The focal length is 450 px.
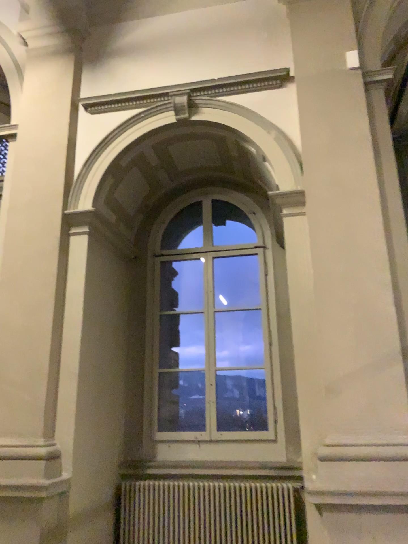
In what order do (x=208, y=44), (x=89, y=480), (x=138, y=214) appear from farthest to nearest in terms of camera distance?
(x=138, y=214)
(x=208, y=44)
(x=89, y=480)

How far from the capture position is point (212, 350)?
15.2 ft

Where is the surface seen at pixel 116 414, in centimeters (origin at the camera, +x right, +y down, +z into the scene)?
(-83, 142, 436)

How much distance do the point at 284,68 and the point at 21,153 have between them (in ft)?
8.55

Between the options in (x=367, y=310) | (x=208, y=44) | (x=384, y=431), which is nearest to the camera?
(x=384, y=431)

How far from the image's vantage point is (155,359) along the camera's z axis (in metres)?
4.73

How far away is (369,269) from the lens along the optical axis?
10.8ft

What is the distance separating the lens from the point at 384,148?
367 cm

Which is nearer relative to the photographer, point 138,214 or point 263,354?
point 263,354

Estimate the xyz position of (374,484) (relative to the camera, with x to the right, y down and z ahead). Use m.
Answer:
(1.05, 1.34, 2.79)

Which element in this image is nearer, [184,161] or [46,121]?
[46,121]

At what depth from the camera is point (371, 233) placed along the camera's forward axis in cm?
338

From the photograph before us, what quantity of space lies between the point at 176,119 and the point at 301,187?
136 centimetres

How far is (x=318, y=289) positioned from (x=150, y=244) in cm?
215

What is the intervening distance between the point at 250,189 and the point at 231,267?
2.85ft

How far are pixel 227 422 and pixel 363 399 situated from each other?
1740 mm

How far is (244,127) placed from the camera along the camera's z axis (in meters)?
4.02

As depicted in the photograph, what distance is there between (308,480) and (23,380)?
2279mm

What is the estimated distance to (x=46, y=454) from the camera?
3.32 metres

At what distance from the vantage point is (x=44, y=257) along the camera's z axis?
3926 millimetres

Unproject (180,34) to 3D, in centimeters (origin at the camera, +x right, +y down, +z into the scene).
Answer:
(-22, -232, 453)

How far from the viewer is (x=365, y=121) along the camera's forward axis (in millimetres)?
3697

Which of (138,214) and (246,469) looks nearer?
(246,469)
